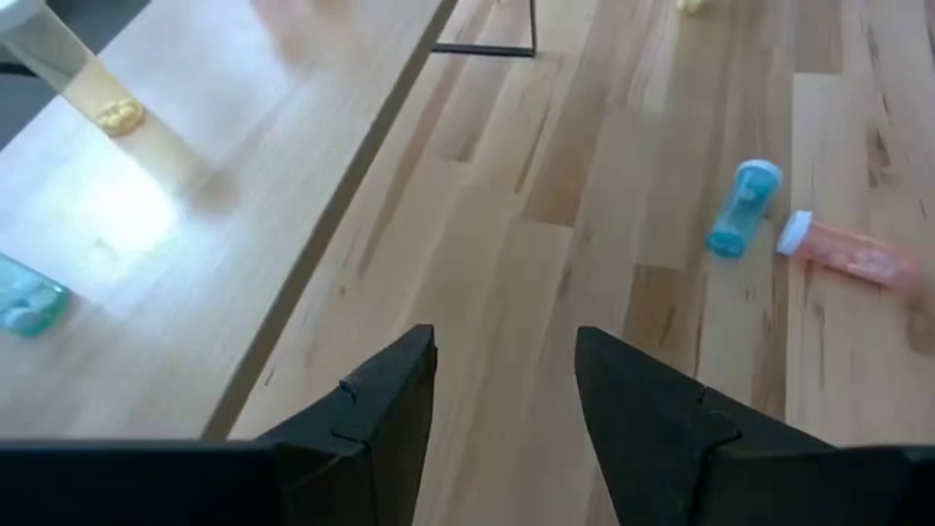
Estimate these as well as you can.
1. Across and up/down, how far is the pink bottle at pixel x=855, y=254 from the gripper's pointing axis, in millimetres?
right 211 mm / down 30 mm
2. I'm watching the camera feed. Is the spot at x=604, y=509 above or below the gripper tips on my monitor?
below
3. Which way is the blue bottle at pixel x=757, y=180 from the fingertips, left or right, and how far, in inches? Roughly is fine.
right 7 in
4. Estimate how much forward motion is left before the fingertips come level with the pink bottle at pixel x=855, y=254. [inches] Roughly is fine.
6 in
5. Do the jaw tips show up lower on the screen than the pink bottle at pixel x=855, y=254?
yes
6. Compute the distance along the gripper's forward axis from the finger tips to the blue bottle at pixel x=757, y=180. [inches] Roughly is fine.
8 in
